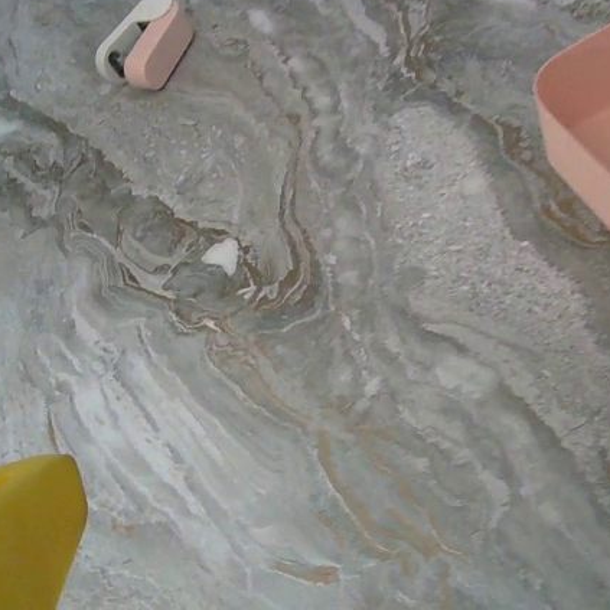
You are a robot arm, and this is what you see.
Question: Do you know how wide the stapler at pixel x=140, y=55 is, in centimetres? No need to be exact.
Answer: 4 cm.

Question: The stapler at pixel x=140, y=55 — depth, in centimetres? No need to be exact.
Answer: 34 cm.

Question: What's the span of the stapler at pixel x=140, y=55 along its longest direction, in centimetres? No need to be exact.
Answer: 6 cm.

